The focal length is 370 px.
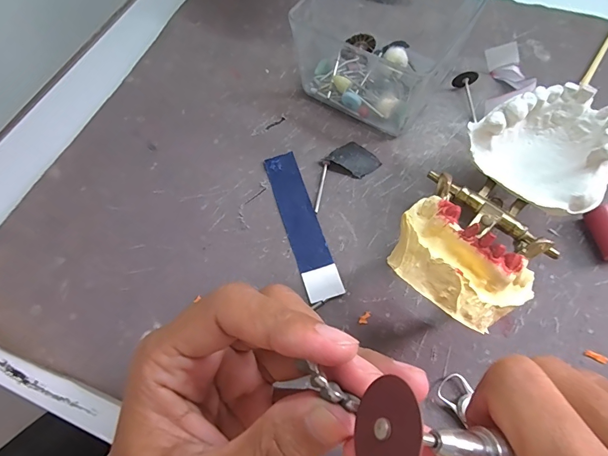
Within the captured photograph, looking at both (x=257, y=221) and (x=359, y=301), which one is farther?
(x=257, y=221)

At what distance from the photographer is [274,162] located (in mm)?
252

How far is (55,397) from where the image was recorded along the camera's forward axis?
0.637 feet

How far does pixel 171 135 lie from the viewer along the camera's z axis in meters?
0.266

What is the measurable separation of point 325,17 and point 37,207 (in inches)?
9.10

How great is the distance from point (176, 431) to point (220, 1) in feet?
1.093

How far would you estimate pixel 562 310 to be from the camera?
207 millimetres

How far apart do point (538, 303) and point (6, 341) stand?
0.296 m

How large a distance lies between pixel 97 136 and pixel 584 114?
0.989ft

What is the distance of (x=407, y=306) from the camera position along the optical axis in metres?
0.209

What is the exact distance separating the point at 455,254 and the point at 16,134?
12.11 inches

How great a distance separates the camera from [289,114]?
27.2cm

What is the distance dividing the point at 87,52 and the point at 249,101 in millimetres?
151

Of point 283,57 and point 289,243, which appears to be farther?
point 283,57

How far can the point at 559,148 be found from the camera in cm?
20.6

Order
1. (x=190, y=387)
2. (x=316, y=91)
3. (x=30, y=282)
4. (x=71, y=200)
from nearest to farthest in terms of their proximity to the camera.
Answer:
(x=190, y=387) → (x=30, y=282) → (x=71, y=200) → (x=316, y=91)

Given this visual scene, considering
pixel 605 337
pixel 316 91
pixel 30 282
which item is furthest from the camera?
pixel 316 91

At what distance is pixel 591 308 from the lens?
207mm

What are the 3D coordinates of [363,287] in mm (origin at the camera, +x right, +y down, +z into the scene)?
(34, 34, 215)

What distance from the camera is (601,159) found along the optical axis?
186mm

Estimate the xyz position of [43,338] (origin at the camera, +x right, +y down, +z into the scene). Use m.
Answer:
(-0.143, 0.060, 0.204)

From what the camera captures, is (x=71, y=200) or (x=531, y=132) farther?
(x=71, y=200)

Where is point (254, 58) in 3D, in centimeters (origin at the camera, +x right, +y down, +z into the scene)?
(-3.9, -13.6, 29.8)
